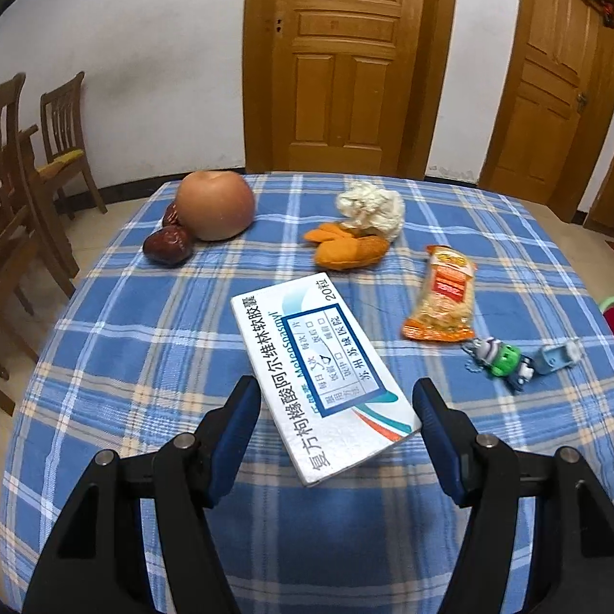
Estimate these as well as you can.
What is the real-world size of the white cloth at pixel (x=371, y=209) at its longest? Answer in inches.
It comes to about 2.4 in.
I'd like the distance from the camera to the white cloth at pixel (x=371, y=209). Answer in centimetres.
Somewhere near 23.4 cm.
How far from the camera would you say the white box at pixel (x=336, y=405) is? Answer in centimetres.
10.6 cm or so.
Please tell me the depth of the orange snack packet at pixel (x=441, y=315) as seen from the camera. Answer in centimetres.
About 19.5 cm from the camera.
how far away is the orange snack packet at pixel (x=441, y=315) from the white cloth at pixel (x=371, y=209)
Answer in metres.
roughly 0.104 m
